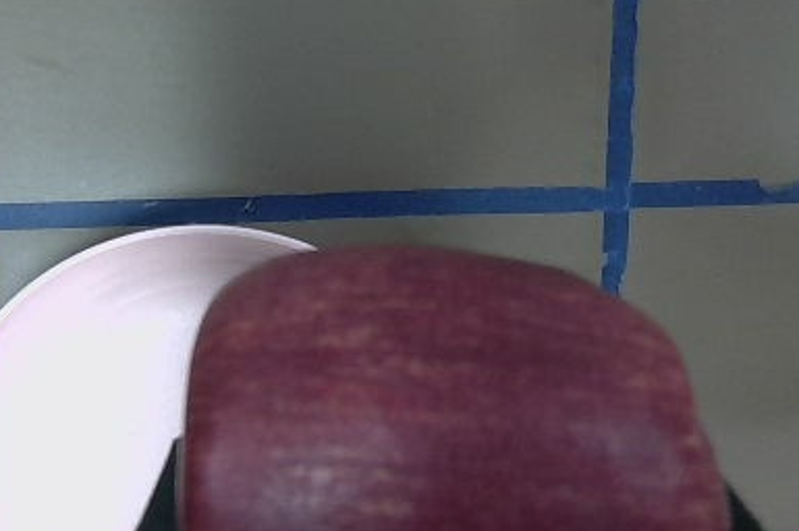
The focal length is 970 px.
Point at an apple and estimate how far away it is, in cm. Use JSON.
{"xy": [457, 523], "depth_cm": 11.4}
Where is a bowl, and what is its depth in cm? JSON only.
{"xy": [61, 424], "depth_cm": 37.2}
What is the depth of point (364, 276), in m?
0.138
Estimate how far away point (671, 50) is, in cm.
36.0
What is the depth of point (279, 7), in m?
0.350
